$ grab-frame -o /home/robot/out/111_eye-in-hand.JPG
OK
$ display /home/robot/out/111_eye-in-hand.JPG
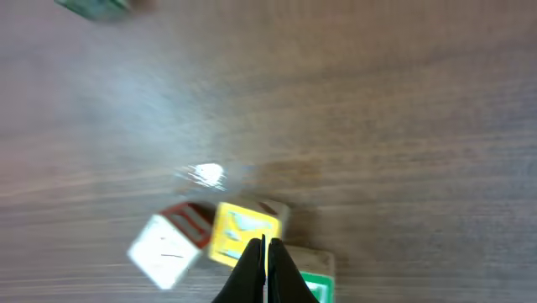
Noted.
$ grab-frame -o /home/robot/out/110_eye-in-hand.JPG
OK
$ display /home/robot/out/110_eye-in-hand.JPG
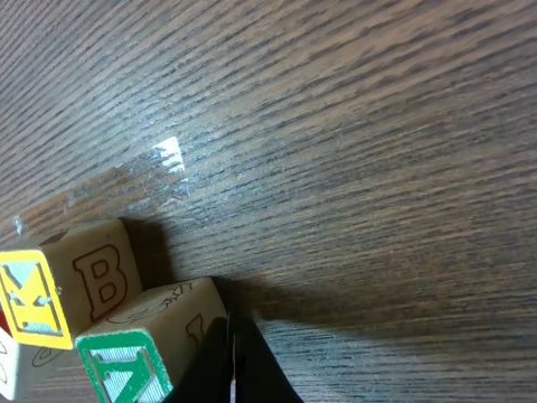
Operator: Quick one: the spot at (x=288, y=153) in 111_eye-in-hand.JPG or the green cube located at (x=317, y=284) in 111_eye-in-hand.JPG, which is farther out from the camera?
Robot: spot at (x=288, y=153) in 111_eye-in-hand.JPG
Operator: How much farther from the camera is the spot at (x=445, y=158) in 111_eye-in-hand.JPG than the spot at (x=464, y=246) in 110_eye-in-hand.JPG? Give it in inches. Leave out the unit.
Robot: 2.2
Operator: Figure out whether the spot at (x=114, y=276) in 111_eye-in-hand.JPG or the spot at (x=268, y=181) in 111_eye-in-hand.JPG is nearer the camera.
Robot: spot at (x=268, y=181) in 111_eye-in-hand.JPG
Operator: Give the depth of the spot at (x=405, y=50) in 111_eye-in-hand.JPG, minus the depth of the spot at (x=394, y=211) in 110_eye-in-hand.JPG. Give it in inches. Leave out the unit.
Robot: 2.1
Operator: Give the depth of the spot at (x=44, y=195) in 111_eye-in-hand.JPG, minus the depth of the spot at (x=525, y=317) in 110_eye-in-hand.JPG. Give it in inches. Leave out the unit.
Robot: 4.5
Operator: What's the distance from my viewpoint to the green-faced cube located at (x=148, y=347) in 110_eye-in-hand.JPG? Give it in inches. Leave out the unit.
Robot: 3.3
